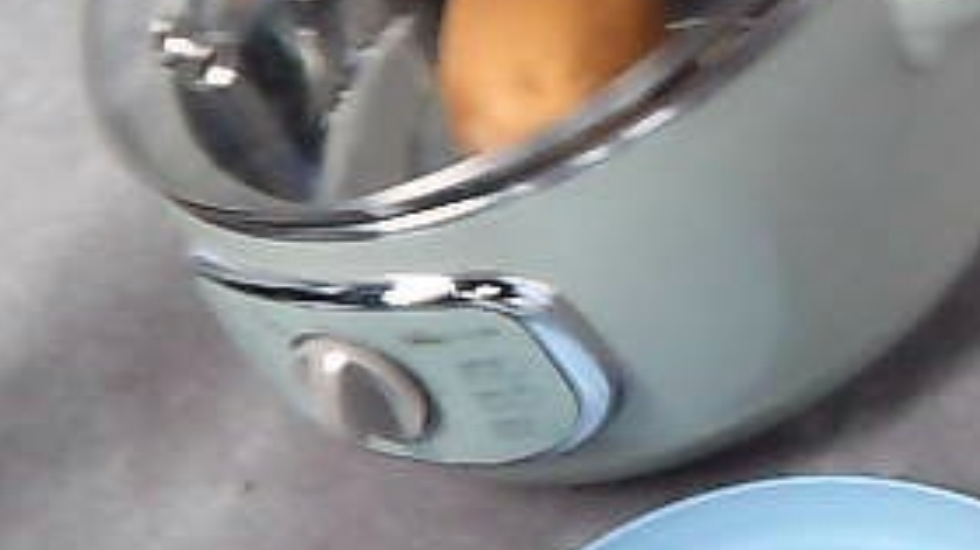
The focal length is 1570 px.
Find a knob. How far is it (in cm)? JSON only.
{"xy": [358, 387], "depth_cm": 39.9}
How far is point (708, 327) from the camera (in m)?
0.381
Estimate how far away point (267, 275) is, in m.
0.392
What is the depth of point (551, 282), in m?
0.364
